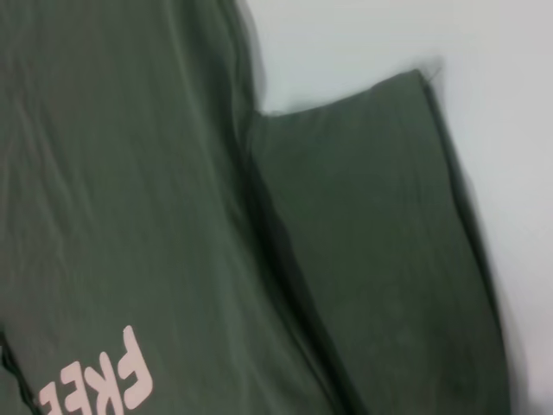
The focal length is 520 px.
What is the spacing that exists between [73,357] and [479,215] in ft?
1.032

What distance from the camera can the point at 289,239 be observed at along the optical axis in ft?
0.819

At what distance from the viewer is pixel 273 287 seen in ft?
0.812

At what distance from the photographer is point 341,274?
0.757 ft

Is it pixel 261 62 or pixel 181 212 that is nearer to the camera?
pixel 261 62

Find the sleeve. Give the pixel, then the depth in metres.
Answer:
[371,226], 0.222 metres

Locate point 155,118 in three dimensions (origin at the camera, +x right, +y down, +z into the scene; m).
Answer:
(-0.079, -0.057, 0.328)

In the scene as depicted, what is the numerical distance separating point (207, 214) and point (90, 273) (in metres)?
0.132

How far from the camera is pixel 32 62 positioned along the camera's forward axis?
44.8 cm

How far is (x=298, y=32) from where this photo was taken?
254 mm

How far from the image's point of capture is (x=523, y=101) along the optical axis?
0.184m

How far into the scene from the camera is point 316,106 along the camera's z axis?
245 millimetres

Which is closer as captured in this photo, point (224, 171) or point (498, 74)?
point (498, 74)

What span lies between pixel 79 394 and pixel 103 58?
24.0 centimetres

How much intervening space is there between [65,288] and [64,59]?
177 mm

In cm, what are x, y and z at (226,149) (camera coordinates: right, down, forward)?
(-2.8, -3.1, 26.8)

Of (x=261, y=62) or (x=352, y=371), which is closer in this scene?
(x=352, y=371)

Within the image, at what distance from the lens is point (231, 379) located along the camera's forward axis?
0.275 meters
